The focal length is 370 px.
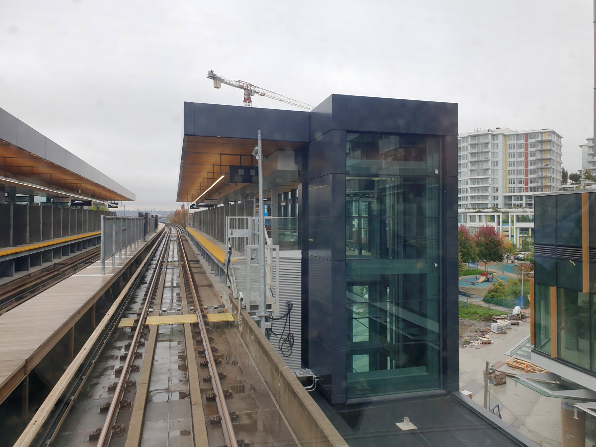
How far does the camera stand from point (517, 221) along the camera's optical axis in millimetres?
41281

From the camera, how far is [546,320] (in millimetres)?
10336

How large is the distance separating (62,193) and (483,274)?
37.8m

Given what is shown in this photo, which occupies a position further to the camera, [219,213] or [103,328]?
[219,213]

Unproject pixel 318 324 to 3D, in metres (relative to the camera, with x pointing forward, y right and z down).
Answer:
(7.98, 0.45, 2.20)

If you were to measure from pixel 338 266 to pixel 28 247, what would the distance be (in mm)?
14743

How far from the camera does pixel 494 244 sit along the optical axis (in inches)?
1540

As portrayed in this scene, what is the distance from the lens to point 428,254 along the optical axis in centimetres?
768

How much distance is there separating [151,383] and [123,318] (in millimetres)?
4238

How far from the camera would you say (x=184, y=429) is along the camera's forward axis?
4.16m

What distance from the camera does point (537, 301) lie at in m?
10.6

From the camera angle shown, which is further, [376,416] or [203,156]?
[203,156]

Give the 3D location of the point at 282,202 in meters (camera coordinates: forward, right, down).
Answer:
(24.44, -1.05, -1.38)

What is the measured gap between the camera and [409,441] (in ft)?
20.8

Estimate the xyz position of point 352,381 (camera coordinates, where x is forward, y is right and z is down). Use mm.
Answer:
(7375, 1107, 3180)

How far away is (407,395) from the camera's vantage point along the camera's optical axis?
7363 millimetres

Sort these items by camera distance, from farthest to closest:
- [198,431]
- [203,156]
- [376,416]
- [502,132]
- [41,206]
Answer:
[502,132] > [41,206] > [203,156] > [376,416] > [198,431]

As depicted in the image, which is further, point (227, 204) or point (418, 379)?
point (227, 204)

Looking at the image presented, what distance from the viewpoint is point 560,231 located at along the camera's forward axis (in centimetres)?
972

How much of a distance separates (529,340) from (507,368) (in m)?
5.19

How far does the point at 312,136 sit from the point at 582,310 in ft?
26.2

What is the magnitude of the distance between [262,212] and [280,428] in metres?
4.01

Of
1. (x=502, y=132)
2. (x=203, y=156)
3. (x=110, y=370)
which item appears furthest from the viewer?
(x=502, y=132)
